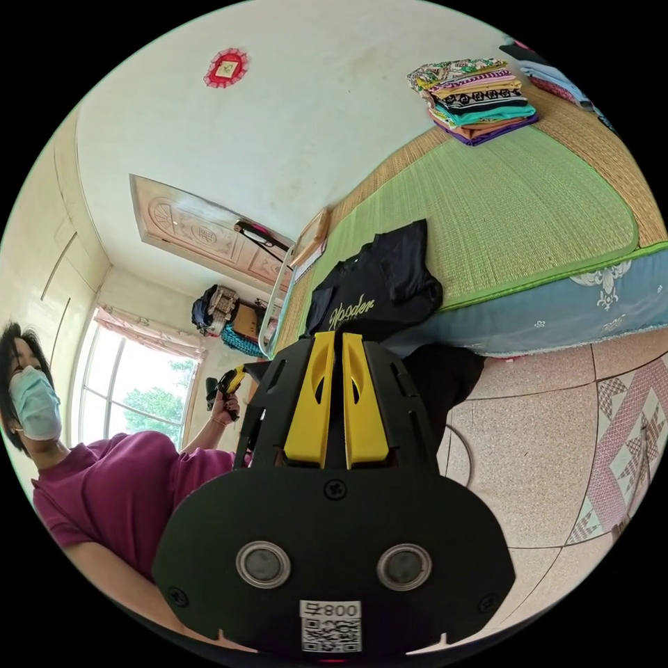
nearest pick (point (220, 184), point (241, 299)): Point (220, 184)
nearer the camera, point (441, 209) or point (480, 484): Point (441, 209)
point (346, 217) depth from viewpoint: 104.3 cm
deeper of point (202, 285) and point (502, 369): Point (202, 285)
point (202, 285) to point (502, 369) dist: 357.3 cm
real distance point (441, 209) to point (480, 484): 108.3 cm
